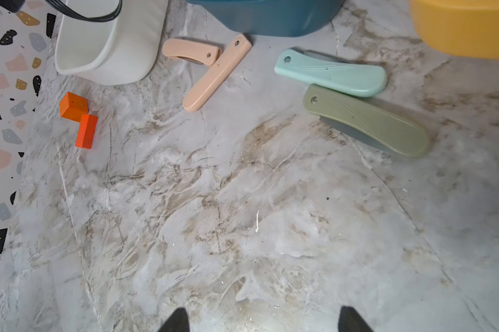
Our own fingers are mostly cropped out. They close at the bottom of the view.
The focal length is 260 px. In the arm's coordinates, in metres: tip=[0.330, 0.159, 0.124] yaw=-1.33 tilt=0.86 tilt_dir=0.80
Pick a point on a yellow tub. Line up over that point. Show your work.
Yellow tub: at (495, 35)
Where the gripper would land: (344, 283)
Error right in the image ≈ 0.094 m
Error up in the image ≈ 0.123 m
Image right, in the arm's axes = (cos(yaw), sin(yaw)) = (cos(-1.33), sin(-1.33)) = (0.238, -0.971)
Image up, in the arm's axes = (-sin(yaw), cos(yaw)) = (0.971, 0.238)
Move = error right × image right + error up × image up = 0.094 × (0.238, -0.971) + 0.123 × (0.971, 0.238) = (0.142, -0.062) m
Goal = tip + move = (0.330, 0.159) + (0.142, -0.062) = (0.472, 0.097) m
Distance to move = √(0.142² + (-0.062)²) = 0.155 m
Lined up before moving (within 0.02 m)? 0.155 ≥ 0.02, so no
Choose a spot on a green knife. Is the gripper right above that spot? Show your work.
Green knife: at (388, 131)
Where the gripper would land: (344, 283)
Error right in the image ≈ 0.039 m
Error up in the image ≈ 0.095 m
Image right, in the arm's axes = (cos(yaw), sin(yaw)) = (cos(-1.33), sin(-1.33)) = (0.238, -0.971)
Image up, in the arm's axes = (-sin(yaw), cos(yaw)) = (0.971, 0.238)
Move = error right × image right + error up × image up = 0.039 × (0.238, -0.971) + 0.095 × (0.971, 0.238) = (0.102, -0.015) m
Goal = tip + move = (0.330, 0.159) + (0.102, -0.015) = (0.432, 0.144) m
Distance to move = √(0.102² + (-0.015)²) = 0.103 m
Lined up (within 0.02 m)? 0.103 ≥ 0.02, so no
